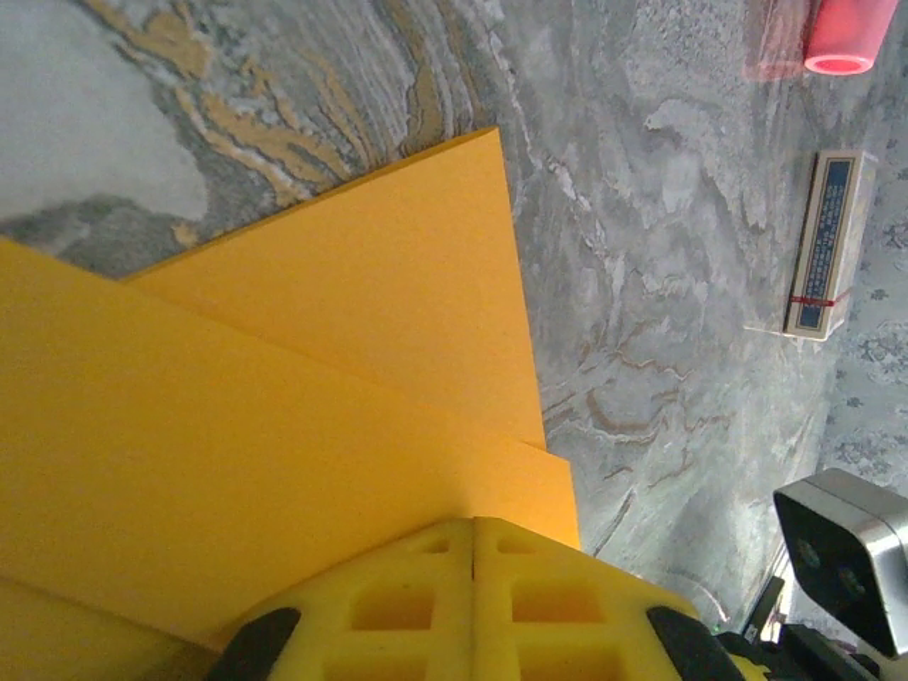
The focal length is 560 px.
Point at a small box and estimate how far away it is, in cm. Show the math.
Pixel: (843, 173)
Endpoints: (813, 338), (850, 151)
Size in pixels = √((850 - 813)² + (338 - 151)²) = 191 px
Actual size ≈ 8.7 cm
Depth = focal length · actual size / size in pixels = 560 · 8.7 / 191 = 25.5 cm
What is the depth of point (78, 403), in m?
0.05
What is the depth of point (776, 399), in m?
0.31
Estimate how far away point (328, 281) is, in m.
0.07
